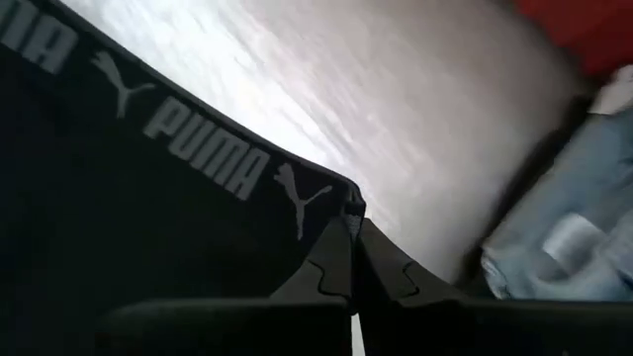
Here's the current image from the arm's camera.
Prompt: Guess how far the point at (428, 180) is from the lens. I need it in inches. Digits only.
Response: 8.6

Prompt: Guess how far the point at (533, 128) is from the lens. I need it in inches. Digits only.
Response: 9.4

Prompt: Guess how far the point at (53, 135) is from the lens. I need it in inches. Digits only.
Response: 7.0

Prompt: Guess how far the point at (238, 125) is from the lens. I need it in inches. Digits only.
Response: 7.7

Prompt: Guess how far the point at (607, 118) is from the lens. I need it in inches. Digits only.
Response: 8.1

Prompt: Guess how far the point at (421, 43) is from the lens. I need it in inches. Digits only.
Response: 9.0

